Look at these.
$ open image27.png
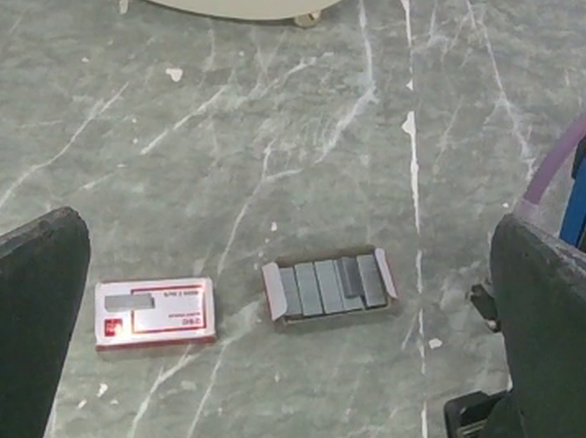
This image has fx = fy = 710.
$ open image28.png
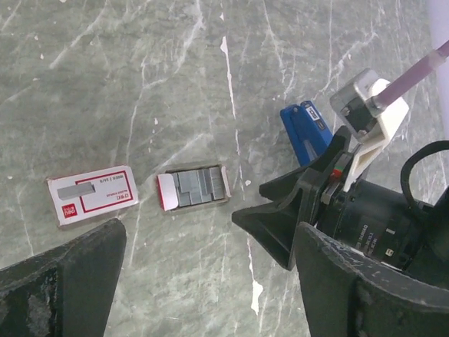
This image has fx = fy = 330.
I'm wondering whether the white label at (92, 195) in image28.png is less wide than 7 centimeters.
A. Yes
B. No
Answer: A
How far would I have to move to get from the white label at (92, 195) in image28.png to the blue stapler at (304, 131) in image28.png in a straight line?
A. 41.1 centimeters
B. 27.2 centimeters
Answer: B
